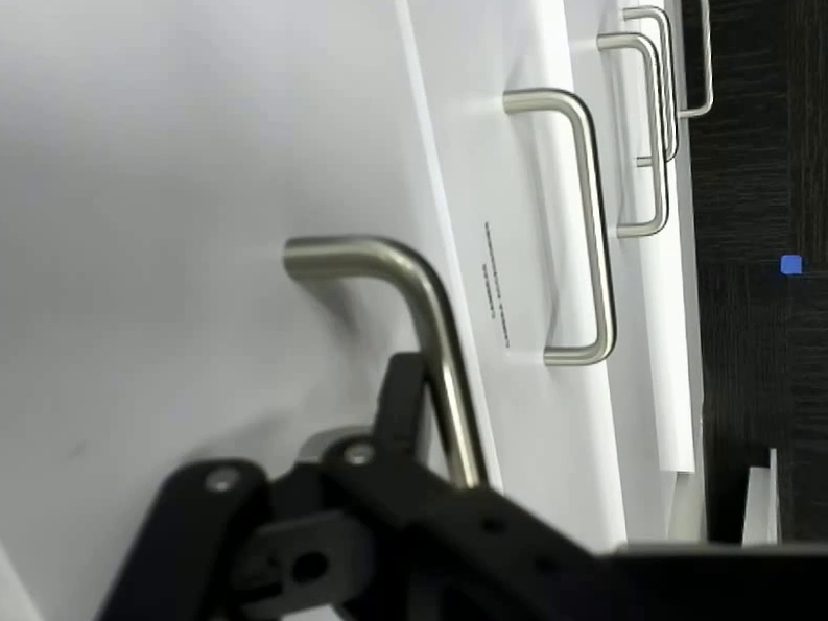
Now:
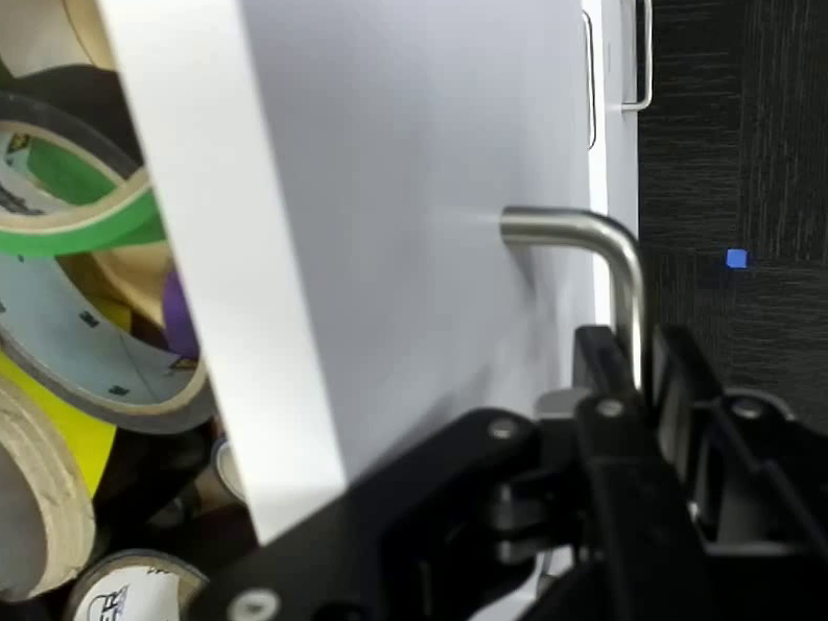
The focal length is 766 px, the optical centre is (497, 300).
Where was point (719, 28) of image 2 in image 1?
[760, 27]
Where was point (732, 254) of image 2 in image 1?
[786, 260]
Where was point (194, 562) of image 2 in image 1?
out of view
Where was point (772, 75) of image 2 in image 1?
[819, 71]
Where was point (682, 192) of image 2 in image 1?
[729, 200]
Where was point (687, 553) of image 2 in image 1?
on the gripper
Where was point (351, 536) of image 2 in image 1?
on the gripper
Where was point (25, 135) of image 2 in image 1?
hidden
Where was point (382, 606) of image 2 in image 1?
on the gripper
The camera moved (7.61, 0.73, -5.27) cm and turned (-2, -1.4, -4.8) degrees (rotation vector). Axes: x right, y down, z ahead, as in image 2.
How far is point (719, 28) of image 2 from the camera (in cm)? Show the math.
In image 1: (760, 27)
Lens distortion: small
With the camera's turn undone = (760, 27) rotated by (2, 1.4, 4.8) degrees = (808, 18)
Shift in x = 808 - 719 = 89 px
Pixels from centre = 808 - 497 = 311 px
Depth = (focal length * move right - pixels from centre * move ahead) / shift = (766 * 7.61 - 311 * (-5.27)) / 89 = (5829.26 - (-1638.97)) / 89 = 7468.23 / 89 = 83.9 cm
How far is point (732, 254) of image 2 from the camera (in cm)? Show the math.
In image 1: (786, 260)
Lens distortion: small
With the camera's turn undone = (786, 260) rotated by (2, 1.4, 4.8) degrees = (812, 258)
Shift in x = 812 - 732 = 80 px
Pixels from centre = 812 - 497 = 315 px
Depth = (focal length * move right - pixels from centre * move ahead) / shift = (766 * 7.61 - 315 * (-5.27)) / 80 = (5829.26 - (-1660.05)) / 80 = 7489.31 / 80 = 93.6 cm
